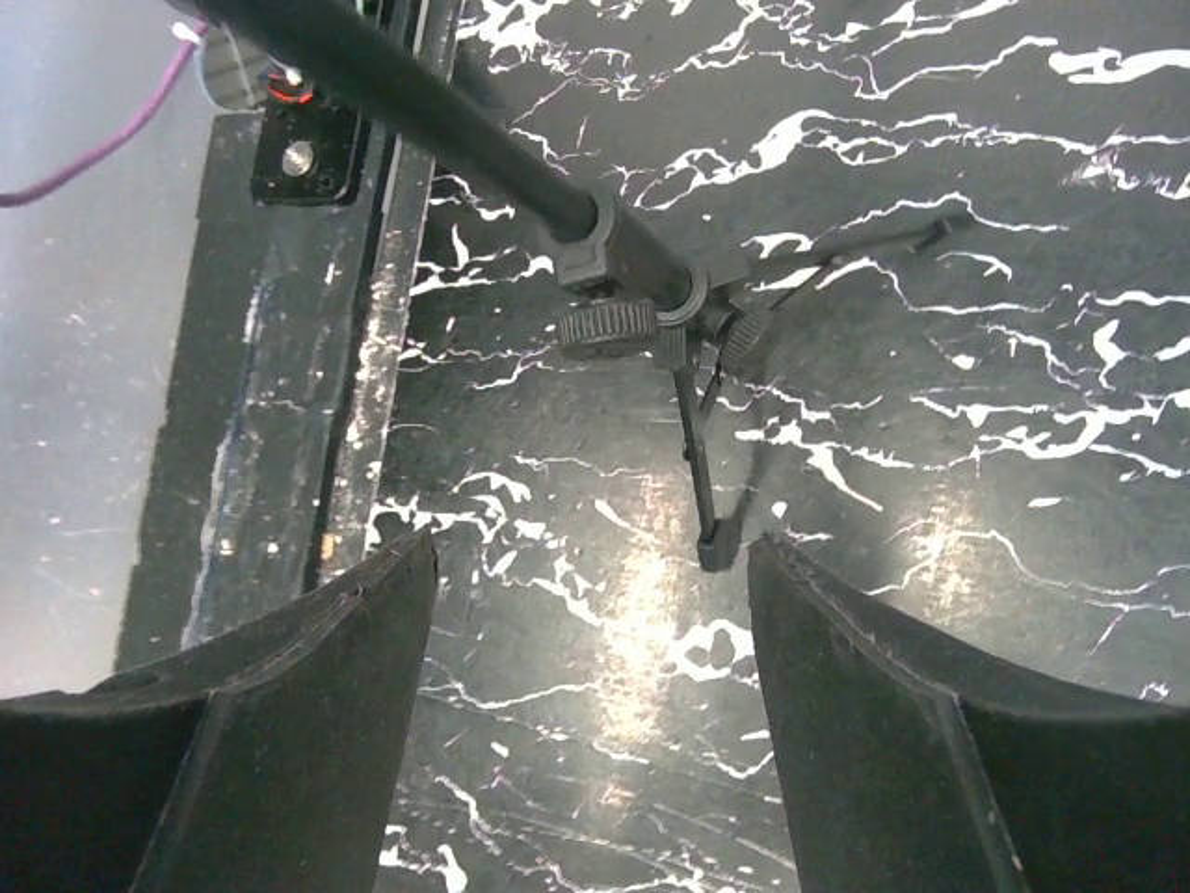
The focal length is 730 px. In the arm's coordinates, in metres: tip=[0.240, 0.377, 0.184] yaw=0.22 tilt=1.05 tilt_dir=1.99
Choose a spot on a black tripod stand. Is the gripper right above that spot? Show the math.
Black tripod stand: at (341, 47)
Spot straight below the gripper: (717, 560)
Offset right in the image ≈ -0.007 m
Offset up in the image ≈ 0.060 m
Image right, in the arm's axes = (cos(yaw), sin(yaw)) = (cos(0.22), sin(0.22)) = (0.976, 0.218)
Image up, in the arm's axes = (-sin(yaw), cos(yaw)) = (-0.218, 0.976)
Move = offset right * image right + offset up * image up = -0.007 * (0.976, 0.218) + 0.060 * (-0.218, 0.976) = (-0.020, 0.057) m
Goal = tip + move = (0.240, 0.377) + (-0.020, 0.057) = (0.220, 0.434) m
Distance to move = sqrt((-0.020)^2 + 0.057^2) = 0.060 m
Lined up (within 0.02 m)? 0.060 >= 0.02, so no
